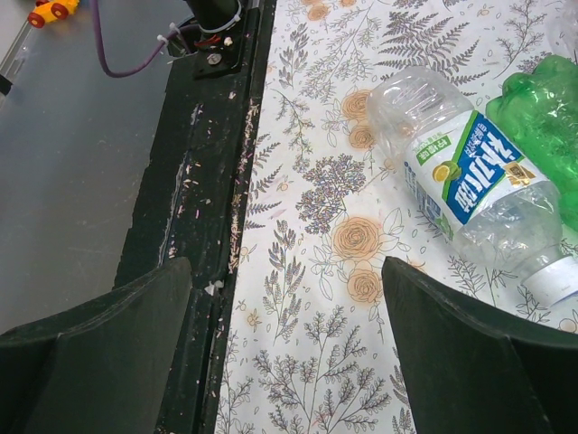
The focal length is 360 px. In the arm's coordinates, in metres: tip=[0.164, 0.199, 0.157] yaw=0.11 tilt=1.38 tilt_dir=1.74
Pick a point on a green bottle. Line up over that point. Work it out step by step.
Green bottle: at (535, 112)
Spot straight below the gripper: (345, 331)
Offset right in the image ≈ 0.151 m
Offset up in the image ≈ 0.125 m
Image right, in the arm's axes = (cos(yaw), sin(yaw)) = (cos(0.11), sin(0.11)) = (0.994, 0.110)
Image up, in the arm's axes = (-sin(yaw), cos(yaw)) = (-0.110, 0.994)
Move = offset right · image right + offset up · image up = 0.151 · (0.994, 0.110) + 0.125 · (-0.110, 0.994) = (0.136, 0.141) m
Goal = tip + move = (0.164, 0.199) + (0.136, 0.141) = (0.300, 0.340) m
Length of the move = √(0.136² + 0.141²) = 0.196 m
Lined up already (within 0.02 m)? 0.196 ≥ 0.02, so no
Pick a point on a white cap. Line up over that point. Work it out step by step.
White cap: at (553, 285)
Spot straight below the gripper: (345, 331)
Offset right in the image ≈ 0.128 m
Offset up in the image ≈ 0.009 m
Image right, in the arm's axes = (cos(yaw), sin(yaw)) = (cos(0.11), sin(0.11)) = (0.994, 0.110)
Image up, in the arm's axes = (-sin(yaw), cos(yaw)) = (-0.110, 0.994)
Move = offset right · image right + offset up · image up = 0.128 · (0.994, 0.110) + 0.009 · (-0.110, 0.994) = (0.126, 0.023) m
Goal = tip + move = (0.164, 0.199) + (0.126, 0.023) = (0.290, 0.222) m
Length of the move = √(0.126² + 0.023²) = 0.128 m
Lined up already (within 0.02 m)? 0.128 ≥ 0.02, so no
